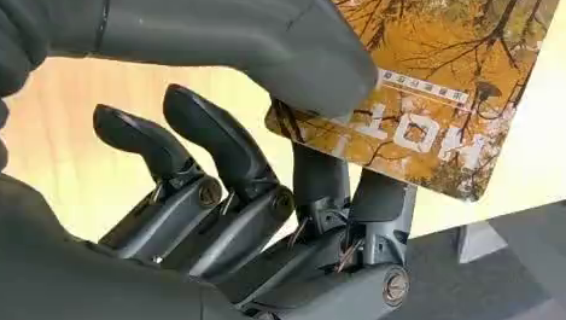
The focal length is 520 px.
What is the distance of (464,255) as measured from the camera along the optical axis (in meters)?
1.674

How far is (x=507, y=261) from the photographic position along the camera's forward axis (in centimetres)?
180.1

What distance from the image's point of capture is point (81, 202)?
26.1 cm

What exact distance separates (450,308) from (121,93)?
1.724m

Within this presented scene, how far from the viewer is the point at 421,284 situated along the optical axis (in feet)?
5.391

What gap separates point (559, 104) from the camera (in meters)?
0.399

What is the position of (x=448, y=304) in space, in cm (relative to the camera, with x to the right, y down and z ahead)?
(57.3, 50.5, 173.9)

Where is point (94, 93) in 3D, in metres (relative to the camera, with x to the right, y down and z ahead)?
(-0.082, -0.029, 0.245)

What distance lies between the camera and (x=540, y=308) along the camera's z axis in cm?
201.9

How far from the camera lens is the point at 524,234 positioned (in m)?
1.379

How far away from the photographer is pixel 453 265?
5.505 feet

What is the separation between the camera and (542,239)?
4.412 feet

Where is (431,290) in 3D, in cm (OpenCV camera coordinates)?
(49.3, 43.5, 167.5)
